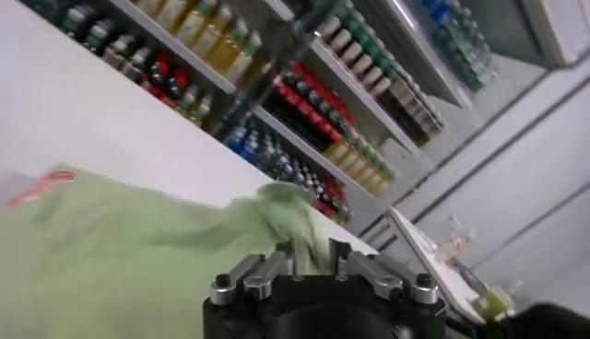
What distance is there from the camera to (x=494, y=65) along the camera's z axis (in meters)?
1.56

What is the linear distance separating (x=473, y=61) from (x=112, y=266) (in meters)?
1.75

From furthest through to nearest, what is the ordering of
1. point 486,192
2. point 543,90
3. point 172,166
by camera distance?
point 486,192 > point 543,90 > point 172,166

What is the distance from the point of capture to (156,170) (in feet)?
1.28

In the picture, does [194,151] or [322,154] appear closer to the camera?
[194,151]

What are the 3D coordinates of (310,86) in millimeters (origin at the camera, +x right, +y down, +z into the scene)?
(60, -373, 1332)

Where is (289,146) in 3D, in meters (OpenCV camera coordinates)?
(-0.041, -0.132, 1.665)

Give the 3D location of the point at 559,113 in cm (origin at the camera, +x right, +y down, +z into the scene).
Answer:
(219.6, -47.8, 250.3)

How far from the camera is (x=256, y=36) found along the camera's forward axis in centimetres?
120.6

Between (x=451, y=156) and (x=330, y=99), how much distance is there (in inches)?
27.94

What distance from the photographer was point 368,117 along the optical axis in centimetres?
183.3

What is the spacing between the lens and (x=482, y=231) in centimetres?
314.8

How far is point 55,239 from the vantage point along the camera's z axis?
244 millimetres

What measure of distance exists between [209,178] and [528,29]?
1677 mm

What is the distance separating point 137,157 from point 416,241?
4.185ft

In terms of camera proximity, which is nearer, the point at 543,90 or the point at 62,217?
the point at 62,217

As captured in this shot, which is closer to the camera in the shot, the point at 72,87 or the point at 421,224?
the point at 72,87

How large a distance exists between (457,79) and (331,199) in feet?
3.02

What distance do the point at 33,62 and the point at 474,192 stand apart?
318.8 centimetres

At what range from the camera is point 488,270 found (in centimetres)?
352.9

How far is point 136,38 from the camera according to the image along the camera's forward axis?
48.12 inches

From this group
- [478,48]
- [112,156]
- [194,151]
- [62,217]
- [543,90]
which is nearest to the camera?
[62,217]

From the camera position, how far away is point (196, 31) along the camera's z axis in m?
1.10
